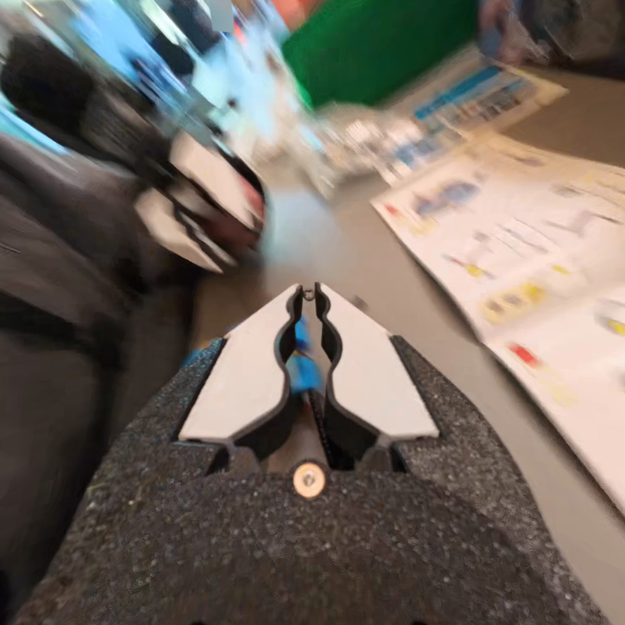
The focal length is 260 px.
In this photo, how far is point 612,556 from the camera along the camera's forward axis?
10.8cm

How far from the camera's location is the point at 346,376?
7.9 cm

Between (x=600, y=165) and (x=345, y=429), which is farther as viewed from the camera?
(x=600, y=165)

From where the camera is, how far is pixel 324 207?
1.058 ft

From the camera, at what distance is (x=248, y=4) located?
890 millimetres

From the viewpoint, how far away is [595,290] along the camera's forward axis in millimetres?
151

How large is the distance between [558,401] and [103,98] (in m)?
0.34

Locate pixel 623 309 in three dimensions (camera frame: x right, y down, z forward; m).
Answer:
(0.162, -0.002, 0.136)

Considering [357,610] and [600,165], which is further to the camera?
[600,165]

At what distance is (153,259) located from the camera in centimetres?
33.6

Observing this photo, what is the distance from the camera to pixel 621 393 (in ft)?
0.40

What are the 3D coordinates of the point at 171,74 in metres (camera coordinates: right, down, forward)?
(-1.717, -2.897, 3.191)

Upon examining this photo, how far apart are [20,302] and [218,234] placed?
17.9 cm

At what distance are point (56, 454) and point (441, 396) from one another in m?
0.31

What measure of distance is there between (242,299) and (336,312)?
0.724 feet

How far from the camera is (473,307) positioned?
168 millimetres

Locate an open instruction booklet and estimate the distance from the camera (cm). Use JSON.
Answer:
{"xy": [507, 253], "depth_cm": 17.2}
